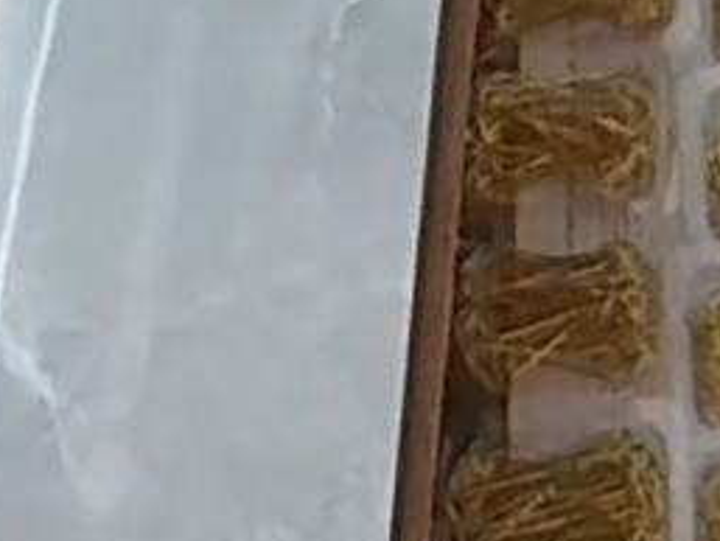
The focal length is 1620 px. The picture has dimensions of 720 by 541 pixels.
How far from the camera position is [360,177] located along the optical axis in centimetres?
38.0

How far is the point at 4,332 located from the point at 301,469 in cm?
7.9

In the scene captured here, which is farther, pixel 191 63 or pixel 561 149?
pixel 561 149

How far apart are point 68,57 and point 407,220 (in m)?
0.098

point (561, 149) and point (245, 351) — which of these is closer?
point (245, 351)

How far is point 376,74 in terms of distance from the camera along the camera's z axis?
1.268 feet

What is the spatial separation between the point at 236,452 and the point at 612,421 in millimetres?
227

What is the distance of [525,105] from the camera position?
60.3cm

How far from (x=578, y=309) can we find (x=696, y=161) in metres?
0.072

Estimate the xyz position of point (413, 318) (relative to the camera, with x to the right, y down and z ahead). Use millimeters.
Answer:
(12, 11, 369)

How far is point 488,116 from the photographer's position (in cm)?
60.5

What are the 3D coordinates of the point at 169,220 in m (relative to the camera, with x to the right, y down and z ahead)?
(-0.045, -0.012, 0.388)

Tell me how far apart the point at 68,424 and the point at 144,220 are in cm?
5.1

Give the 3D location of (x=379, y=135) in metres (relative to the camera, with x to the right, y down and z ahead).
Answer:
(0.005, -0.032, 0.382)

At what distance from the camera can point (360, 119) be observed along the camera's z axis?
1.263 ft

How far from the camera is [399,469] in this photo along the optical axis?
360 millimetres

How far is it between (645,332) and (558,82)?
0.117m

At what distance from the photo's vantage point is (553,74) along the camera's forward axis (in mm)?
627

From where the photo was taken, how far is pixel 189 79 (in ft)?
1.310

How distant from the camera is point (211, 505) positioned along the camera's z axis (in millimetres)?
363

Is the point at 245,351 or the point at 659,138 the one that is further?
the point at 659,138
